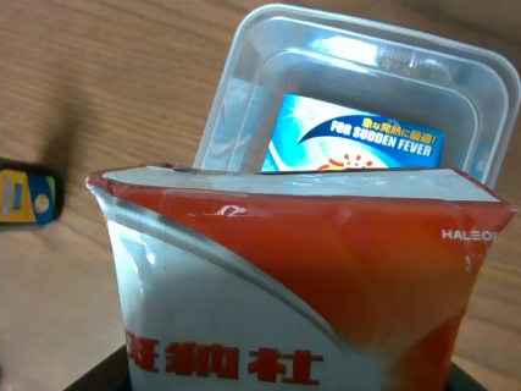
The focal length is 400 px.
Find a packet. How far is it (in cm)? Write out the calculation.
Location: (298, 274)
Opposite edges: (121, 303), (466, 303)
Apparent size = 466 - 121 = 345 px
Physical size: about 5.6 cm
Depth = focal length * physical size / apparent size = 400 * 5.6 / 345 = 6.5 cm
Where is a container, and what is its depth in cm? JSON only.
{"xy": [371, 66], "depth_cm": 20.0}
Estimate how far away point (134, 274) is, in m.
0.064
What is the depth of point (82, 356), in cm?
31.6
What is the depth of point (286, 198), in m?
0.062
